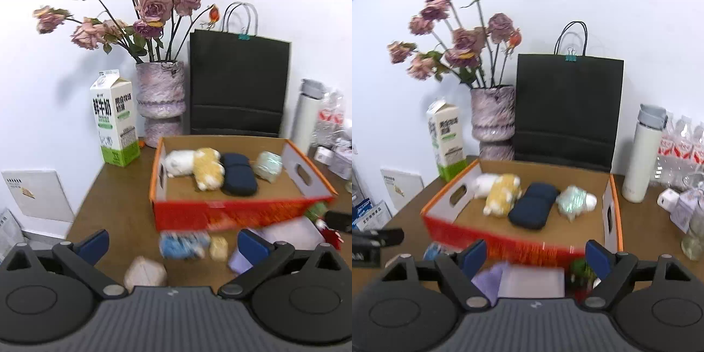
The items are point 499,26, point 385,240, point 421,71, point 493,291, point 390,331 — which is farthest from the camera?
point 421,71

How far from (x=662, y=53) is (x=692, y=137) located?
247mm

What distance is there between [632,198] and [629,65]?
353 millimetres

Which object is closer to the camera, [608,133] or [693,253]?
[693,253]

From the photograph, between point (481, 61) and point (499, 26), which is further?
point (481, 61)

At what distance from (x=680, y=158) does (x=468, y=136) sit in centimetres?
69.9

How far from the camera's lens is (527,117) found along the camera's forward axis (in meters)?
0.49

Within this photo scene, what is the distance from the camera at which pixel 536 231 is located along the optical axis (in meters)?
0.37

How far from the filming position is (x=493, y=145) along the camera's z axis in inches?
22.04

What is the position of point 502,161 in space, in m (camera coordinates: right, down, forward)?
(-0.062, -0.035, 0.484)

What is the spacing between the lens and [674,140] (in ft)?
1.43

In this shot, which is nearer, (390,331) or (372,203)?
(390,331)

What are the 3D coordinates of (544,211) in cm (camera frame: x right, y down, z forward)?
(3.2, 6.7, 38.4)

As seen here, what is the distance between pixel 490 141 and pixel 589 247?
0.47m

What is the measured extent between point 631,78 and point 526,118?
0.31m

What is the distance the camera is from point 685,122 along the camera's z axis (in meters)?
0.42

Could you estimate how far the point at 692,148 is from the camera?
41.9cm

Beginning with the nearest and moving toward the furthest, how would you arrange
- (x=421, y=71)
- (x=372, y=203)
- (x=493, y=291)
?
(x=493, y=291) < (x=421, y=71) < (x=372, y=203)

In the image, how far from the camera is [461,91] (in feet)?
2.09

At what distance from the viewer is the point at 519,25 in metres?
0.47

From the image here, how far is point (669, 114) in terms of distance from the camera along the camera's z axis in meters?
0.42

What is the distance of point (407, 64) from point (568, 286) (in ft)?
3.06

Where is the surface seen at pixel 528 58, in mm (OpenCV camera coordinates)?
(-3, -285, 430)
